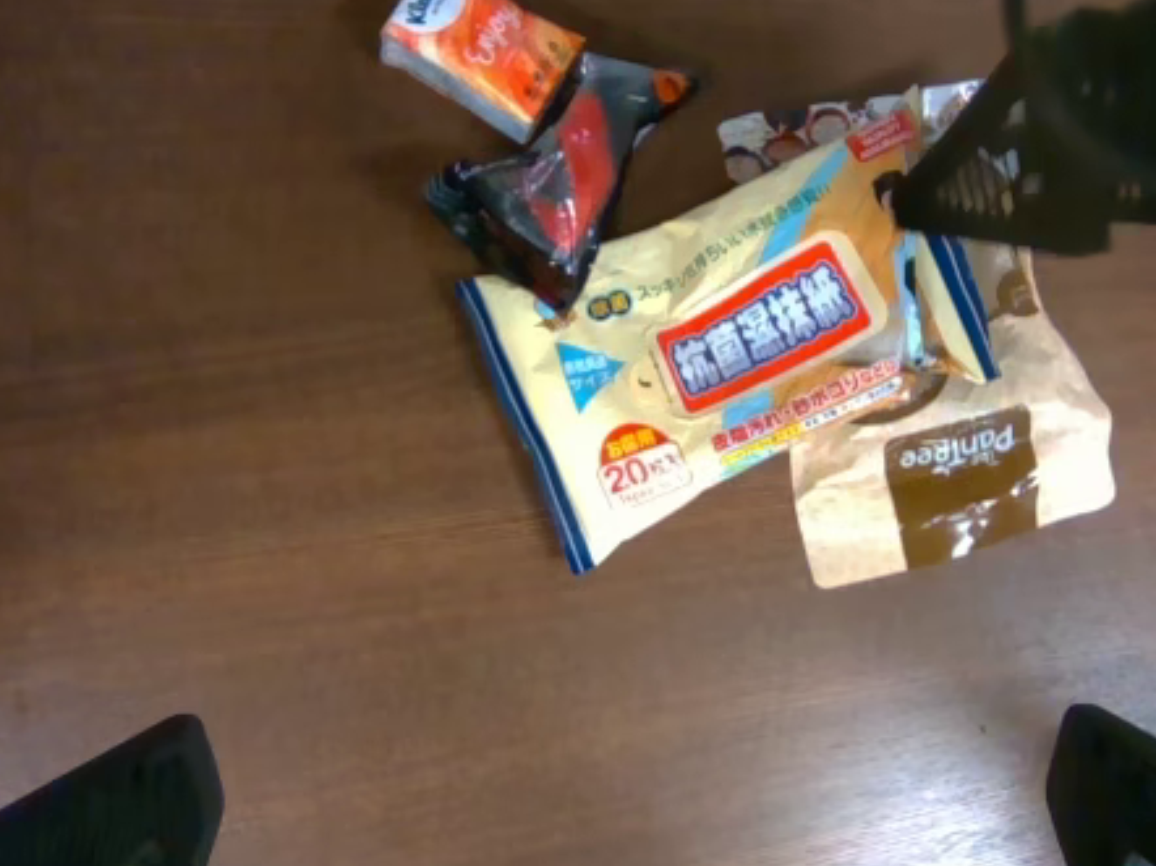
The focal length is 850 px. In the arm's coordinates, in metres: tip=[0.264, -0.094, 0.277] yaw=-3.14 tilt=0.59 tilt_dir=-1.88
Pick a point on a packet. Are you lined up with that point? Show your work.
Packet: at (490, 53)
Spot straight below the gripper: (503, 595)
Offset right in the picture ≈ -0.015 m
Offset up in the picture ≈ 0.229 m
Picture right, in the arm's axes = (cos(yaw), sin(yaw)) = (cos(-3.14), sin(-3.14)) = (-1.000, -0.002)
Picture up, in the arm's axes = (-sin(yaw), cos(yaw)) = (0.002, -1.000)
Move = offset right × picture right + offset up × picture up = -0.015 × (-1.000, -0.002) + 0.229 × (0.002, -1.000) = (0.015, -0.229) m
Goal = tip + move = (0.264, -0.094) + (0.015, -0.229) = (0.279, -0.323) m
Length of the move = √(0.015² + (-0.229)²) = 0.229 m
Lined up (within 0.02 m)? 0.229 ≥ 0.02, so no
